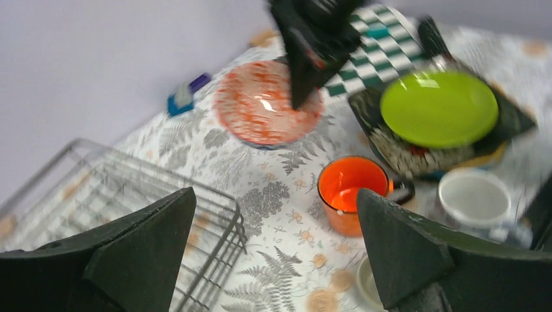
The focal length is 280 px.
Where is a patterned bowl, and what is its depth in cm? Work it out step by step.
Position in the image: (256, 113)
Endpoints: (228, 73), (302, 136)
Size in pixels = √((302 - 228)² + (136 - 73)²) = 97 px
Actual size ≈ 11.3 cm
Depth = focal length × actual size / size in pixels = 280 × 11.3 / 97 = 32.6 cm
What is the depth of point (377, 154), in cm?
40.3
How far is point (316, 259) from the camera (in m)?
0.398
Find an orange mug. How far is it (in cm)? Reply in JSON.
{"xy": [351, 173], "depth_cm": 40.2}
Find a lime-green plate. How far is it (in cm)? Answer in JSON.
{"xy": [439, 106], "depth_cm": 42.0}
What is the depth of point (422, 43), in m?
0.598
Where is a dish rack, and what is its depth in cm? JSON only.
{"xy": [108, 183], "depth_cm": 60.5}
